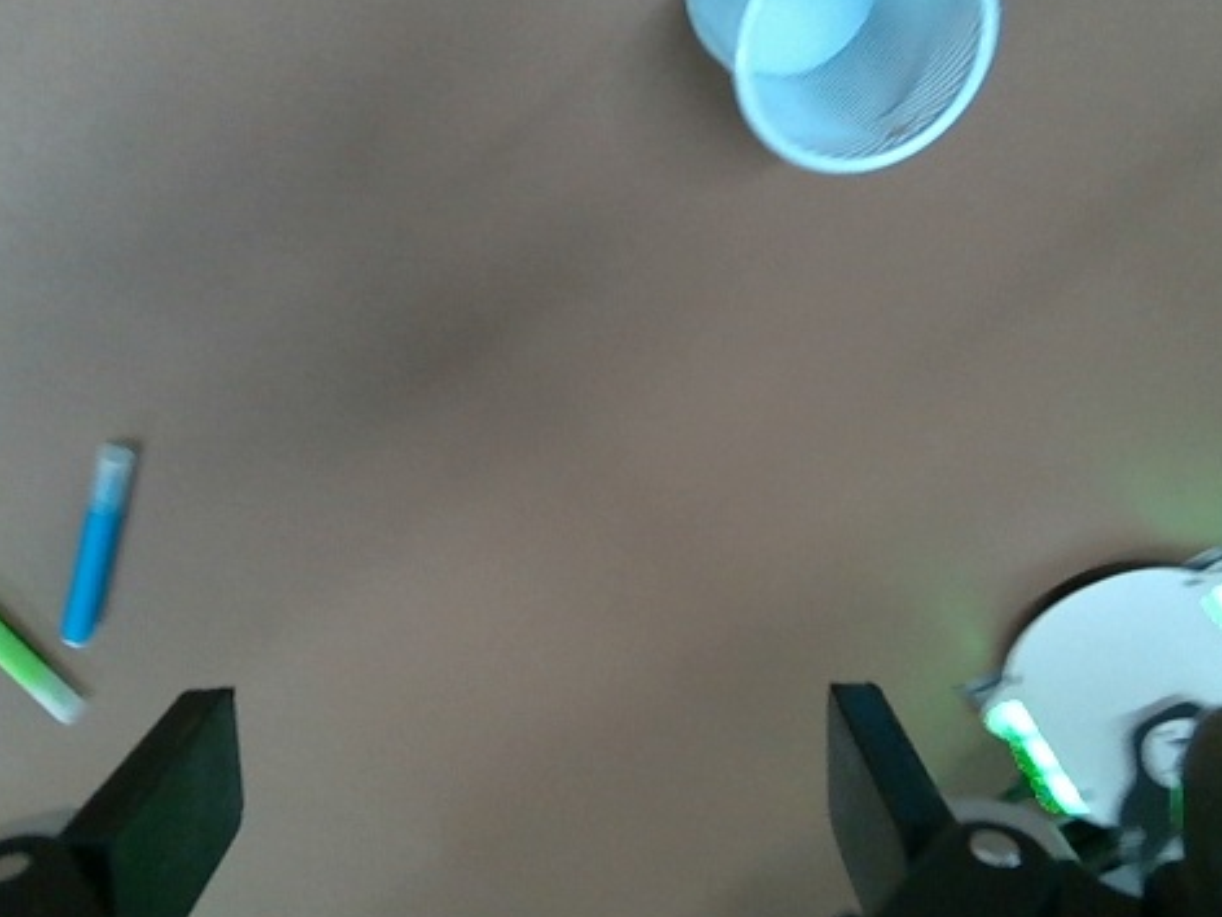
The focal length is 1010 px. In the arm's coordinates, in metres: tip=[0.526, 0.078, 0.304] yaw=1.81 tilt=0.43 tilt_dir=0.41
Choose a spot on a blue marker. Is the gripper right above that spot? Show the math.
Blue marker: pixel (112, 485)
Spot straight below the gripper: (507, 109)
Offset right in the image ≈ -0.204 m
Offset up in the image ≈ -0.180 m
Image right, in the arm's axes = (cos(yaw), sin(yaw)) = (cos(1.81), sin(1.81)) = (-0.237, 0.972)
Image up, in the arm's axes = (-sin(yaw), cos(yaw)) = (-0.972, -0.237)
Move = offset right * image right + offset up * image up = -0.204 * (-0.237, 0.972) + (-0.180) * (-0.972, -0.237) = (0.223, -0.156) m
New position = tip + move = (0.526, 0.078) + (0.223, -0.156) = (0.749, -0.078) m
Distance to move = sqrt(0.223^2 + (-0.156)^2) = 0.272 m
Lined up (within 0.02 m)? 0.272 >= 0.02, so no
